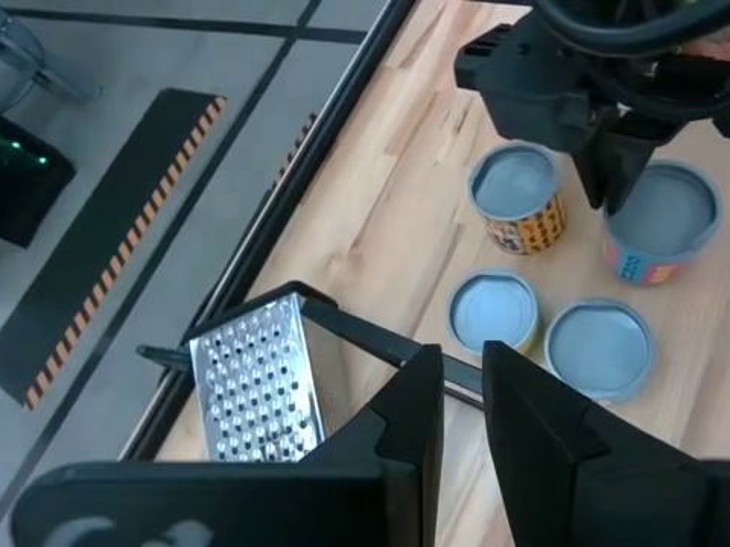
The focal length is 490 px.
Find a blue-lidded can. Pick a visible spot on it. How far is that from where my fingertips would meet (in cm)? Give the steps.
Where the fingertips would meet: at (459, 364), depth ≈ 11.0 cm
Blue-lidded can: at (663, 225), depth ≈ 30.2 cm
Forward = object depth - fingertip depth = 30.2 - 11.0 = 19.2 cm
Right of the fingertips ≈ 14.4 cm
Down from the fingertips ≈ -5.2 cm
Total distance = √(forward² + right² + down²) = √(19.2² + 14.4² + (-5.2)²) = 24.6 cm
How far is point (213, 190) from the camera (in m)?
1.996
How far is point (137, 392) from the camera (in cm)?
173.6
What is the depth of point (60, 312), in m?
2.072
